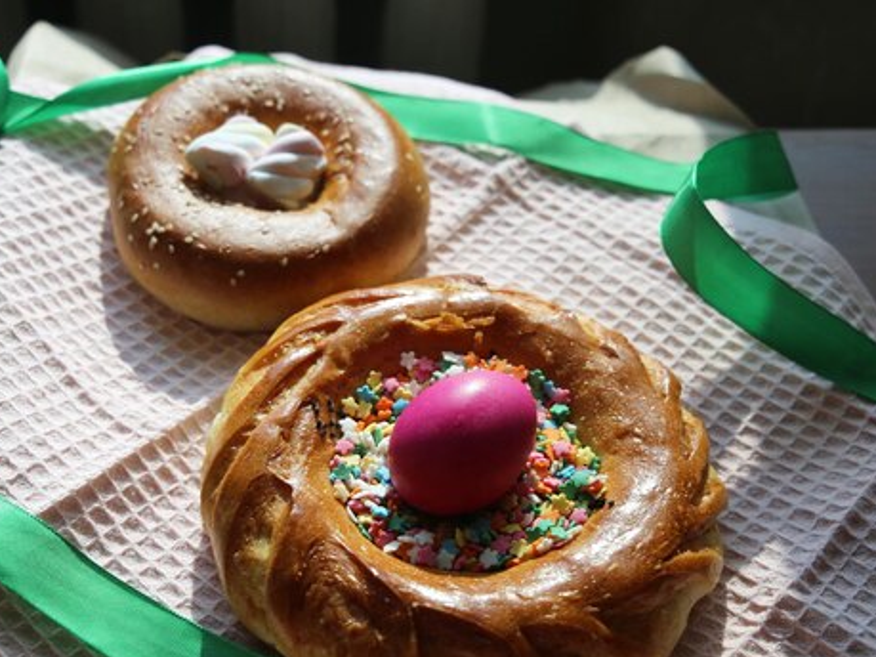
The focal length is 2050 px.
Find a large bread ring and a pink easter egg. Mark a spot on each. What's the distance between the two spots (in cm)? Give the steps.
Large bread ring: pixel (441, 615), depth ≈ 67.3 cm
Pink easter egg: pixel (462, 442), depth ≈ 69.4 cm
Gap across the image ≈ 5.7 cm
Depth gap = 69.4 − 67.3 = 2.1 cm
Distance = √(gap across the image² + depth gap²) = √(5.7² + 2.1²) = 6.1 cm
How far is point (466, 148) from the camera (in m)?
0.915
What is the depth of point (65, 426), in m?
0.780
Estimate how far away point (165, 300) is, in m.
0.828
